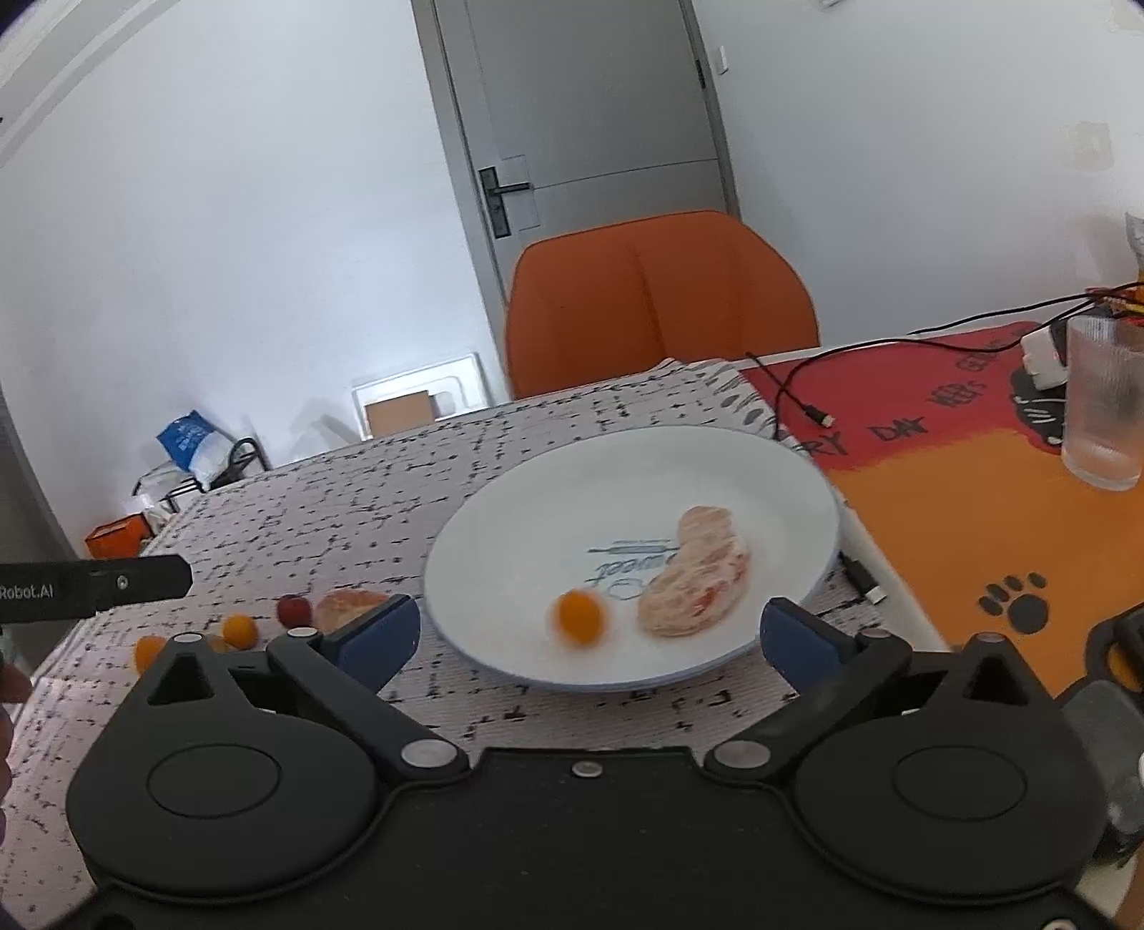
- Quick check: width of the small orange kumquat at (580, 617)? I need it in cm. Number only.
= 2.6
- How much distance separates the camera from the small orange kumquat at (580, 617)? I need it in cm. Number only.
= 23.3
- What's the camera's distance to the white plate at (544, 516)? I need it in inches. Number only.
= 12.7
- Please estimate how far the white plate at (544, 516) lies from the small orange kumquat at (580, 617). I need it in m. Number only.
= 0.101
